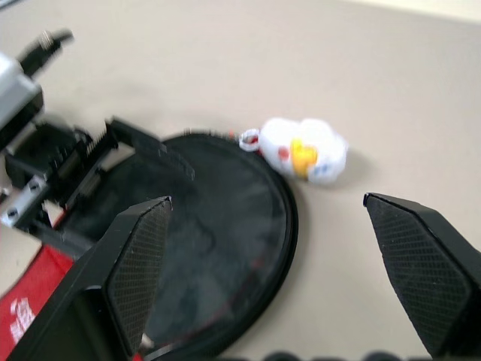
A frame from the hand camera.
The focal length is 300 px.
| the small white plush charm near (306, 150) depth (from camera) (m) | 0.219 |
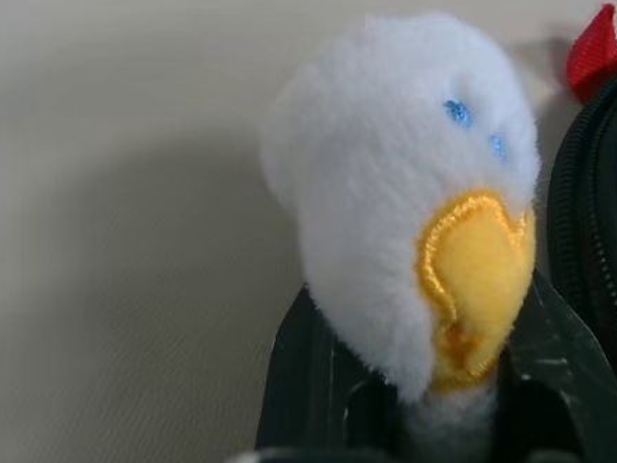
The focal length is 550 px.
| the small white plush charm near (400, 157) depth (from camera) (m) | 0.061 |
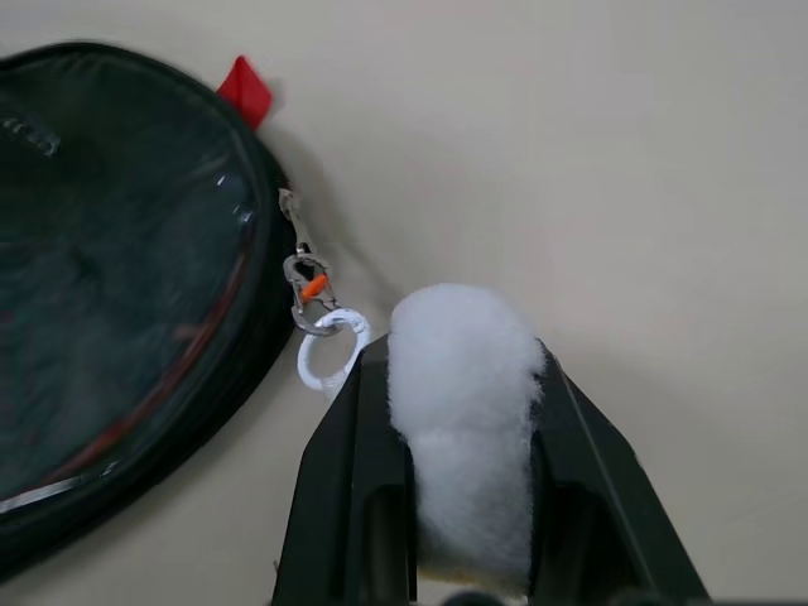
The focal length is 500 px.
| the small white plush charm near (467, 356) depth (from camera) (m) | 0.067 |
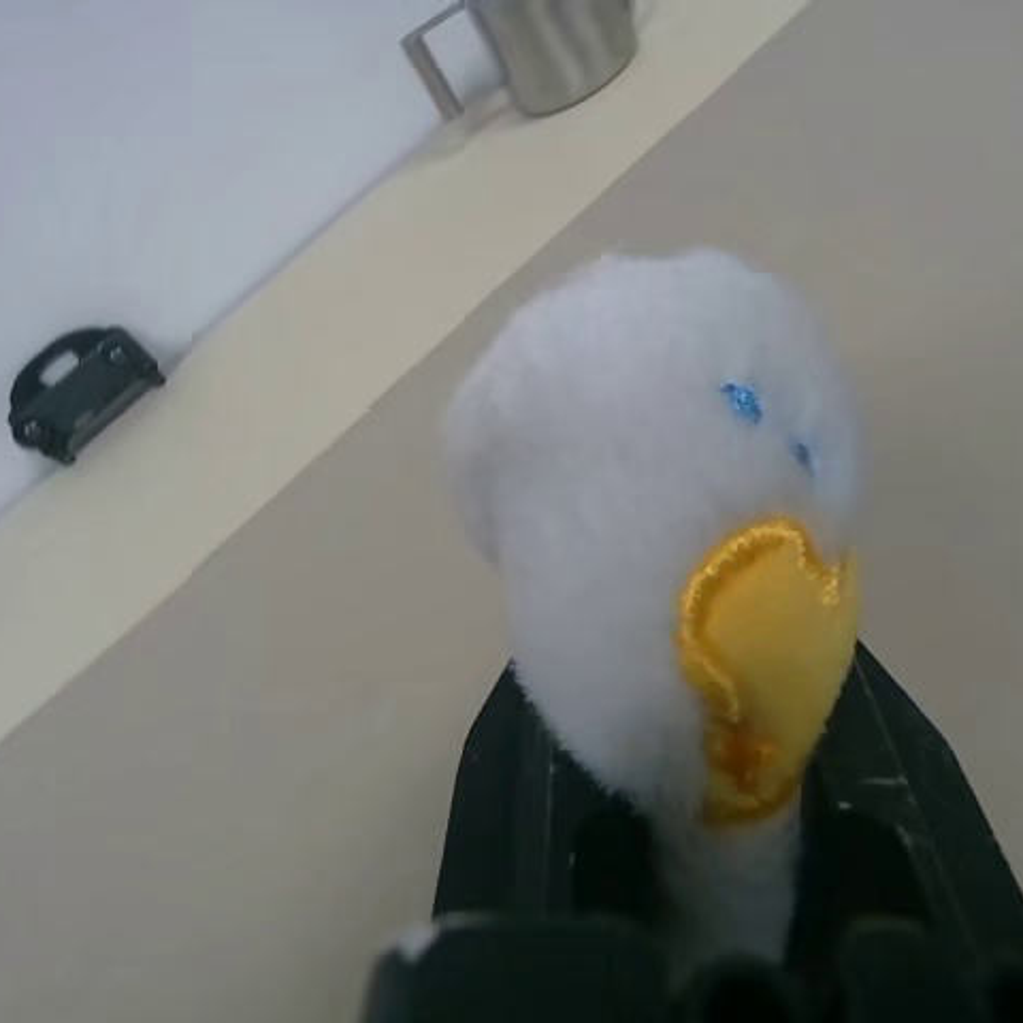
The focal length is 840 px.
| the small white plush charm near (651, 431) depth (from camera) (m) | 0.063 |
